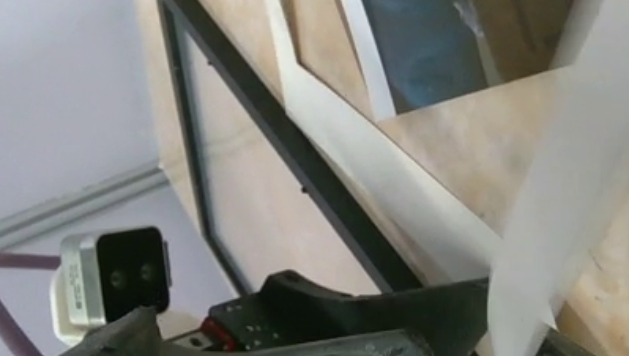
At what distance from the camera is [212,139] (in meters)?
0.607

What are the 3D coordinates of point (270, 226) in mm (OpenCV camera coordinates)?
(-35, 40, 558)

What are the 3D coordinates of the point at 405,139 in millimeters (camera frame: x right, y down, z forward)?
(41, -17, 305)

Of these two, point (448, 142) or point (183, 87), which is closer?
point (448, 142)

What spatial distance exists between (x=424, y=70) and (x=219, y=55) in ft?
0.744

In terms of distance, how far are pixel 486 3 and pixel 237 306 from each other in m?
0.178

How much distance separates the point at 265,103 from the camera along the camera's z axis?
0.433 m

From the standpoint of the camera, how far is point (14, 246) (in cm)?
89.5

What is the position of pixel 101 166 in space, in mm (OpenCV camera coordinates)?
(-277, -14, 907)

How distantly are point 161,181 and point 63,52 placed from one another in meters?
0.278

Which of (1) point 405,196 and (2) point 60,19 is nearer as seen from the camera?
(1) point 405,196

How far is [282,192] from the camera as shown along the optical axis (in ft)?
1.618

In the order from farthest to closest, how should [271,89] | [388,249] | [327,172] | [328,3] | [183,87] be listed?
[183,87], [271,89], [327,172], [388,249], [328,3]

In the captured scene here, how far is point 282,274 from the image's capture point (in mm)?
340

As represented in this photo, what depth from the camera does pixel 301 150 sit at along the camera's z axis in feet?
1.338

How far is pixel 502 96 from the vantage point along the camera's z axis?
0.766ft

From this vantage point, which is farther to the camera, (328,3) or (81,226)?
(81,226)

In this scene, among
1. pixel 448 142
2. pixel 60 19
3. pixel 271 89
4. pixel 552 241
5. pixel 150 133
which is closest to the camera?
pixel 552 241

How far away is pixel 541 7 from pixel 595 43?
0.021 m

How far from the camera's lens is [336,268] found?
17.90 inches

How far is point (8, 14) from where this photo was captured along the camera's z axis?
0.650 metres

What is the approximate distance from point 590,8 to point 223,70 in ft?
1.006

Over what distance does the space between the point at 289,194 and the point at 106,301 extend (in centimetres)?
20.5
